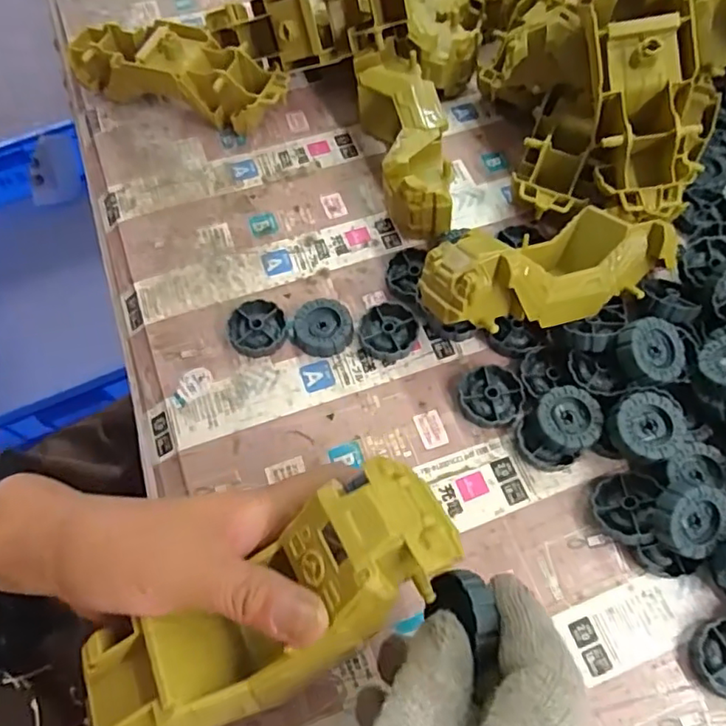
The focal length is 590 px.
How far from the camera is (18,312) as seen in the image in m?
1.294

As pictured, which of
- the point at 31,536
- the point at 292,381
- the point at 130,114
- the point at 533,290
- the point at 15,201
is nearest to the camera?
the point at 31,536

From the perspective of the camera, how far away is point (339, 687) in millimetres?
304

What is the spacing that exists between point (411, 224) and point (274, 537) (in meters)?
0.240

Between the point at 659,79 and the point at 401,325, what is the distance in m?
0.218

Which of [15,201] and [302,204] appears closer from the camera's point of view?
[302,204]

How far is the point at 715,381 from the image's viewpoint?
331 millimetres

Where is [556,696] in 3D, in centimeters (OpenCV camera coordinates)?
(6.6, 11.3, 19.9)

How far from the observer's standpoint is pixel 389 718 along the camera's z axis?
206mm

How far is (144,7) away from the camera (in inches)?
22.03

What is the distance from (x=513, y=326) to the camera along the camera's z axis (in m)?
0.381

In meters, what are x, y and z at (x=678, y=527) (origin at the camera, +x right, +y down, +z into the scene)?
(0.162, 0.085, 0.301)

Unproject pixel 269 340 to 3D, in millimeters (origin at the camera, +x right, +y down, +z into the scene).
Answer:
(-61, -15, 383)

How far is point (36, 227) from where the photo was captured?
1.294m

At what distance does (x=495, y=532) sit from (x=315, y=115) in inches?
14.16

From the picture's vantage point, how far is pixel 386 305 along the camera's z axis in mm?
389

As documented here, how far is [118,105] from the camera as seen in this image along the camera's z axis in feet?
1.620

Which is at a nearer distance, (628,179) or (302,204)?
(628,179)

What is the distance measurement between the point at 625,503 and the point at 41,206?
4.442ft

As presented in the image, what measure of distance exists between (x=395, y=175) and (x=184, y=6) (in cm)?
34.2

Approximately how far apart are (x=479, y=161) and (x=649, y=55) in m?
0.143

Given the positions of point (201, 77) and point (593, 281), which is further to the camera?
point (201, 77)

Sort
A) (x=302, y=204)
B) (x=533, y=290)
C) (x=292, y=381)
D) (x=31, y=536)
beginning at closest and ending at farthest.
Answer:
(x=31, y=536)
(x=533, y=290)
(x=292, y=381)
(x=302, y=204)
